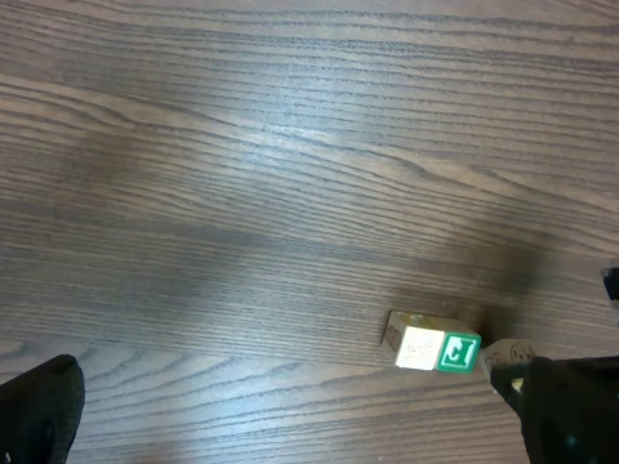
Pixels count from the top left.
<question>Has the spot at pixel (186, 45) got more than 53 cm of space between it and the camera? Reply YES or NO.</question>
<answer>NO</answer>
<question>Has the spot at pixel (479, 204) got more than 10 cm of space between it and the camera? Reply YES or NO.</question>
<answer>YES</answer>
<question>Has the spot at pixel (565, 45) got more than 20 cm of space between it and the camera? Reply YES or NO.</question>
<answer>YES</answer>
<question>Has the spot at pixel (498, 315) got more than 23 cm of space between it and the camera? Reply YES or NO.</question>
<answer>YES</answer>
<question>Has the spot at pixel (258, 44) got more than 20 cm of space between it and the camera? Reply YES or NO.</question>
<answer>YES</answer>
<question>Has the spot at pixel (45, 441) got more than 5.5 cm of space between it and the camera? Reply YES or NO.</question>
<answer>YES</answer>
